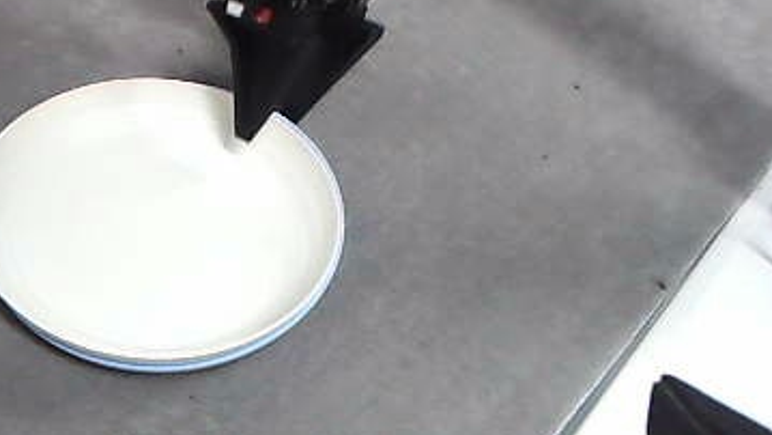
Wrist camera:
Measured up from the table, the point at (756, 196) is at 0 mm.
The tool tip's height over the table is 347 mm.
